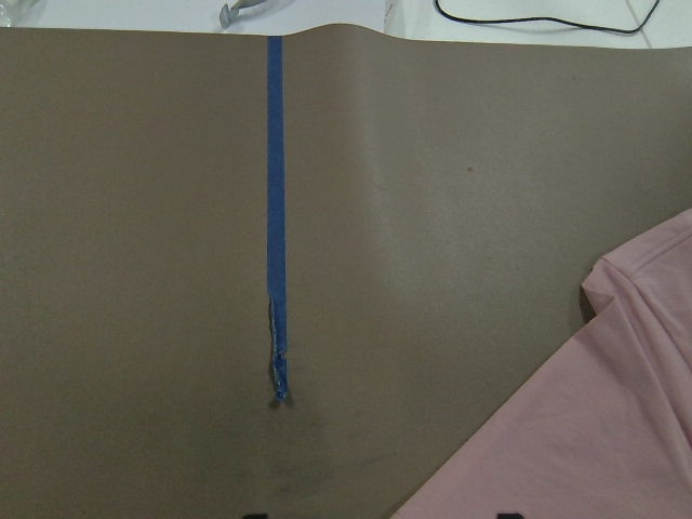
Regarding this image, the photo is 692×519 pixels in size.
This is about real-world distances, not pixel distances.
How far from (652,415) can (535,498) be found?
0.078m

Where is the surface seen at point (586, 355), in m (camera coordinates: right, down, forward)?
(0.127, 0.049, 0.266)

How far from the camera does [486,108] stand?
34.3 centimetres

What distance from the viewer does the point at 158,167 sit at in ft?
0.967

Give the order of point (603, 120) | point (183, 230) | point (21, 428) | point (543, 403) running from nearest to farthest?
point (21, 428) < point (543, 403) < point (183, 230) < point (603, 120)

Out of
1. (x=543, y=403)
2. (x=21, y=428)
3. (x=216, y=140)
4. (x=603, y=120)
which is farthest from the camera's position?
(x=603, y=120)

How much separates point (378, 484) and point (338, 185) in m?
0.165

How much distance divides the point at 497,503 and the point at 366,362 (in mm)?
87

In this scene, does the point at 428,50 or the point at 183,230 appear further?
the point at 428,50

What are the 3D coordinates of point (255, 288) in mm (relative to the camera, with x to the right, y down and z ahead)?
(-48, 14, 266)

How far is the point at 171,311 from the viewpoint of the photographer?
25.5cm

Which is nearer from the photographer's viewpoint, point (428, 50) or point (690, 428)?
point (690, 428)

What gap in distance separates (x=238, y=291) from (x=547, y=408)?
0.168 meters

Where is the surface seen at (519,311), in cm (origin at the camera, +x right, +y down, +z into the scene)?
(9.4, 2.7, 27.5)

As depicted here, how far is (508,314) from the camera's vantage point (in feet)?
0.897

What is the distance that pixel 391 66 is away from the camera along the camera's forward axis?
35.1 cm

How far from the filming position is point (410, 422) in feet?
0.793

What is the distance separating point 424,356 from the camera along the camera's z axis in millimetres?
258

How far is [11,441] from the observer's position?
0.221 metres

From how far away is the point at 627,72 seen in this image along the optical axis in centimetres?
37.4

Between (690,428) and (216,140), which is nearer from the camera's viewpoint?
(690,428)

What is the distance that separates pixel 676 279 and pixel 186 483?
28.7cm

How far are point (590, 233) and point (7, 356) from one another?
322mm
